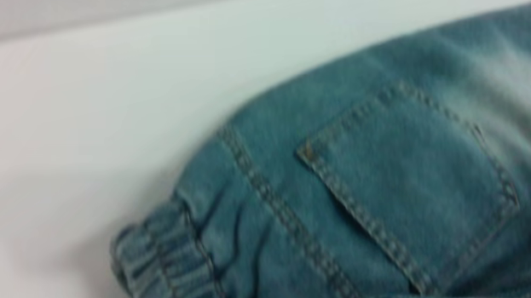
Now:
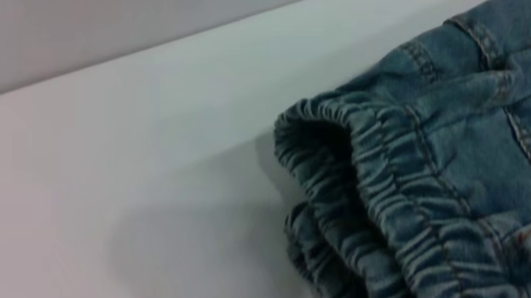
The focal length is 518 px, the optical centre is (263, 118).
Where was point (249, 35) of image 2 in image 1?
[111, 37]
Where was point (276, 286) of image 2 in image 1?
[100, 290]
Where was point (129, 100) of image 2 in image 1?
out of view
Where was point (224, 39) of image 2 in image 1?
[85, 38]
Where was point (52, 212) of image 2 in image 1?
out of view
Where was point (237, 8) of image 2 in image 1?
[101, 9]
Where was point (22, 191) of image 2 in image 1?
out of view
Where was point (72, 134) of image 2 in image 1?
out of view
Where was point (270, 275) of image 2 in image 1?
[96, 279]
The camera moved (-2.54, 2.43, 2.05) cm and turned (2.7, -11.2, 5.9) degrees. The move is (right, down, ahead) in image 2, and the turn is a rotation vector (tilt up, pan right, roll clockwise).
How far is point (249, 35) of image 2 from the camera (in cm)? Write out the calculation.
Match in image 1: (111, 37)
Lens distortion: small
Corrected for the turn = (111, 37) rotated by (-2.7, 11.2, -5.9) degrees = (211, 75)
Disparity in y = 75 - 35 = 40 px
Pixels from centre = 75 - 118 = -43 px
Depth = (focal length * move down - pixels from centre * move ahead) / disparity = (518 * 2.43 - (-43) * 2.05) / 40 = (1258.74 - (-88.15)) / 40 = 1346.89 / 40 = 33.7 cm
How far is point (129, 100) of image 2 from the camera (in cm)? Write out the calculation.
Match in image 1: out of view, so can't triangulate
Depth by eye: about 30.2 cm
